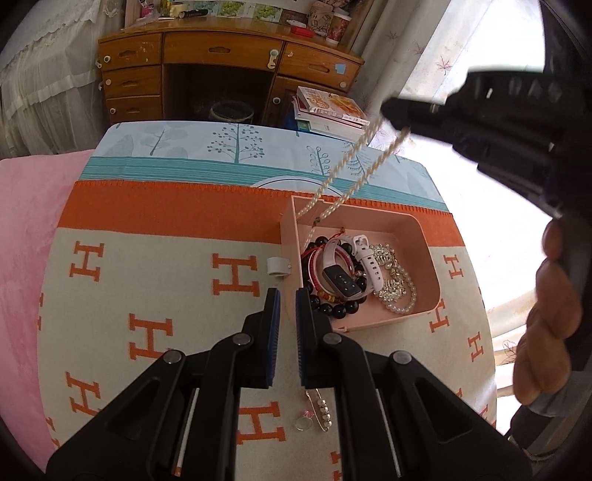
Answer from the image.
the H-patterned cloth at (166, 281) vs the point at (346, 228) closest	the H-patterned cloth at (166, 281)
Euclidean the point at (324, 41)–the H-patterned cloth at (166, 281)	126 centimetres
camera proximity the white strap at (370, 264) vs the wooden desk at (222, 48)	the white strap
